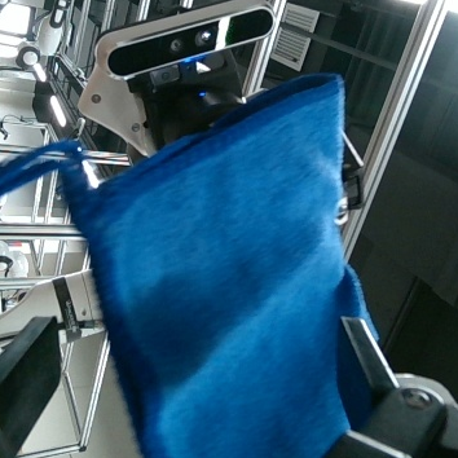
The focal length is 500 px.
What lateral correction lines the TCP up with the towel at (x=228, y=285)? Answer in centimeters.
right 1.0
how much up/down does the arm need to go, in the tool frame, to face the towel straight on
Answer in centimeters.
up 3.2
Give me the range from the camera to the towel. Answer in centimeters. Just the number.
13.2
